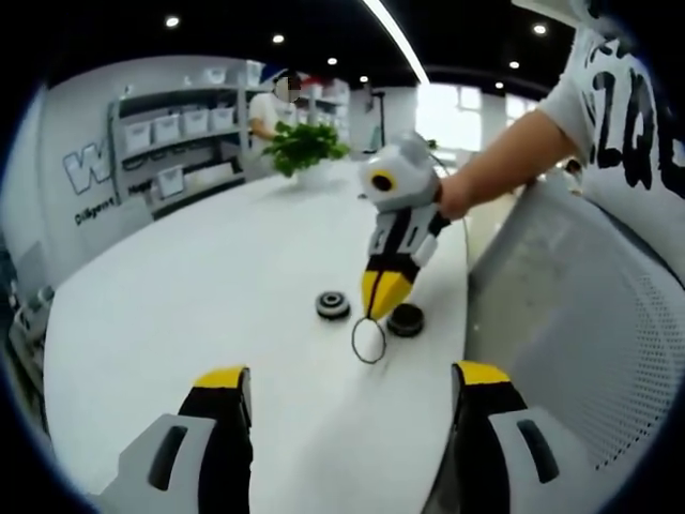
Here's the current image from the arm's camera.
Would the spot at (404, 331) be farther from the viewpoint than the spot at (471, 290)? no
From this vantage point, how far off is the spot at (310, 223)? 0.56 m
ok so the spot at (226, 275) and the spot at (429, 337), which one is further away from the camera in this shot the spot at (226, 275)
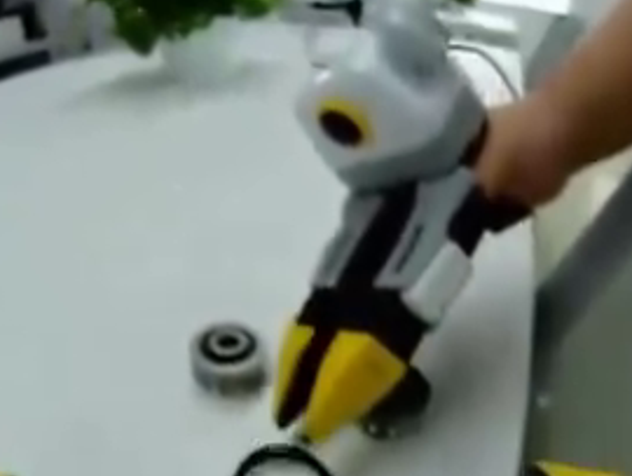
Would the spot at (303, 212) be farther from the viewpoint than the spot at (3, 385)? yes
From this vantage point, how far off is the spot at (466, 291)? 0.35 m
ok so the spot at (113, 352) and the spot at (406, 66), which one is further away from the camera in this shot the spot at (113, 352)
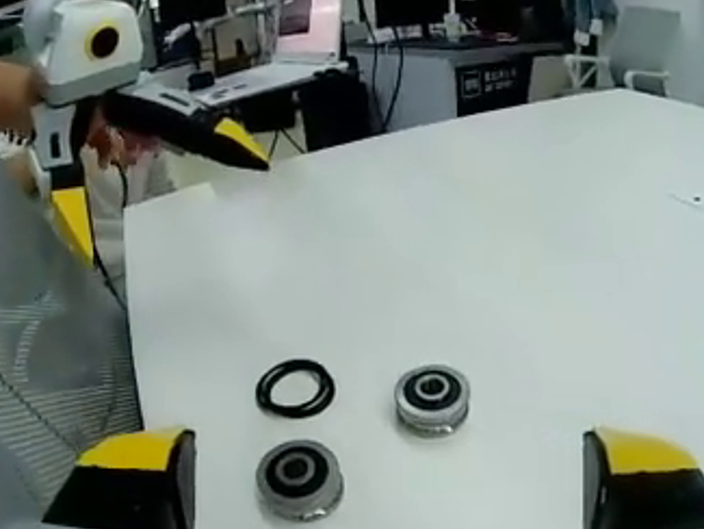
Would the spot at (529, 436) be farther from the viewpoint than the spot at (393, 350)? no
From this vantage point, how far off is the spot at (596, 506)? 0.11 m
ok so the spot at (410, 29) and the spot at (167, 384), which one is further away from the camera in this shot the spot at (410, 29)
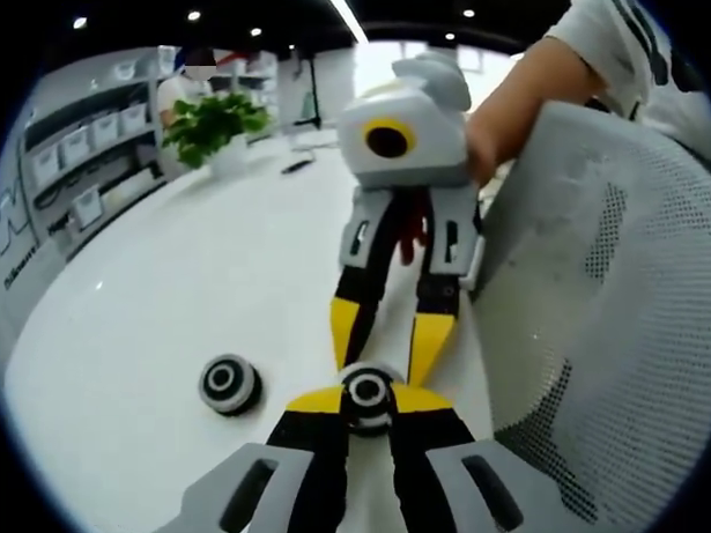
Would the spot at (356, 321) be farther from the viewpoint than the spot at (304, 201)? no
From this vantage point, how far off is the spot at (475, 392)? 0.13 m
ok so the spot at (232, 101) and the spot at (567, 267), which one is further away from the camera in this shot the spot at (232, 101)
